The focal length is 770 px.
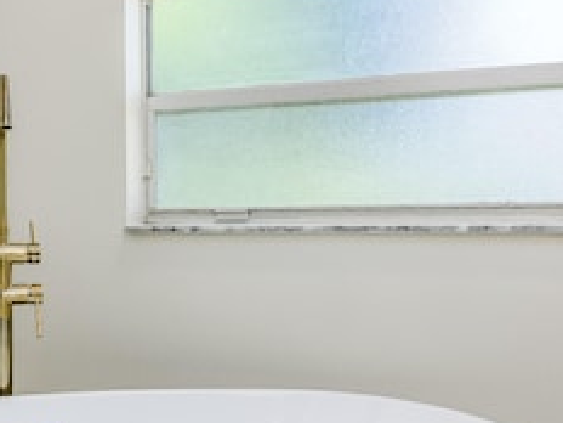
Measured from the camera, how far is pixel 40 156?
1.79 metres

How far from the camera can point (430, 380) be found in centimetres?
156

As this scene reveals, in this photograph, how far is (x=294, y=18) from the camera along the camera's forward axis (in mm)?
1796

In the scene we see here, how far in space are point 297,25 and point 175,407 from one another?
2.95ft

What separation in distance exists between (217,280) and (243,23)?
2.01ft

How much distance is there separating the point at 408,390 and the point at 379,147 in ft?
1.67

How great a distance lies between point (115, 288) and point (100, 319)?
0.08 meters

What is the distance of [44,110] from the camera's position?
1.79 metres

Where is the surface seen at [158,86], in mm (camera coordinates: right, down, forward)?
(-306, -306, 1871)

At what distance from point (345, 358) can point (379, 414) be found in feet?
0.78

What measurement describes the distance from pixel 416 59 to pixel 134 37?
0.64 metres

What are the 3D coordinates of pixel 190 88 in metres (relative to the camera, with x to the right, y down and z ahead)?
(-0.23, -0.29, 1.85)

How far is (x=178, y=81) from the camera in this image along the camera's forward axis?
1.86 meters

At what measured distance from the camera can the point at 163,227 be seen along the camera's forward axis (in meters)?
1.70

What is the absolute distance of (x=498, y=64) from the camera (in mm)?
1661

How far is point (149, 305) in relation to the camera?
1.72m

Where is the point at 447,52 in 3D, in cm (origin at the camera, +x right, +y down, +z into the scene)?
(33, -33, 169)

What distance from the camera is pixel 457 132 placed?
168 centimetres
